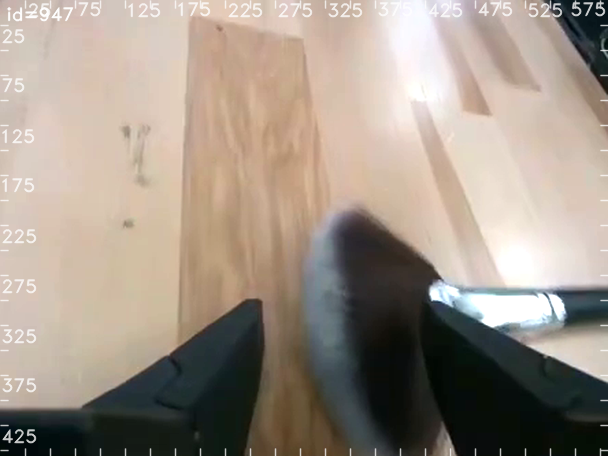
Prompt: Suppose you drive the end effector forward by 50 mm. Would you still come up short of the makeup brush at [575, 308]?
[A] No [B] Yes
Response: A

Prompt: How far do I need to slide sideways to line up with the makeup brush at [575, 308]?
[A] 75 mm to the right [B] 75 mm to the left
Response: A

